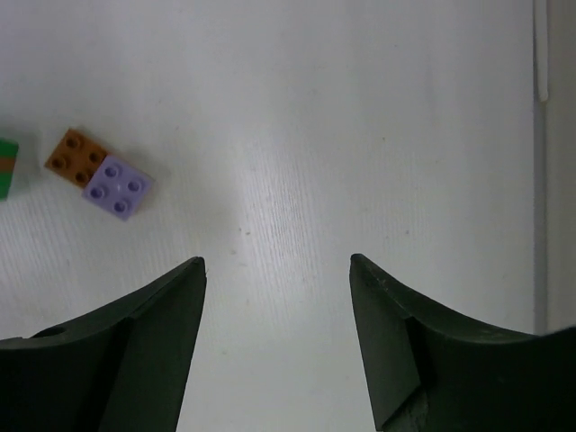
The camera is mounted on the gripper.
If a plate must go to the right of both the square lilac lego near (x=117, y=188) and the green brick near (x=9, y=148) in the image, which one must it go beside, the green brick near (x=9, y=148) or the square lilac lego near (x=117, y=188)? the square lilac lego
If the square lilac lego near (x=117, y=188) were shoved to the left across the picture, would it head toward the edge or the middle? the edge
Looking at a transparency of this image from its reverse side, is the green brick near (x=9, y=148) to the right or left? right
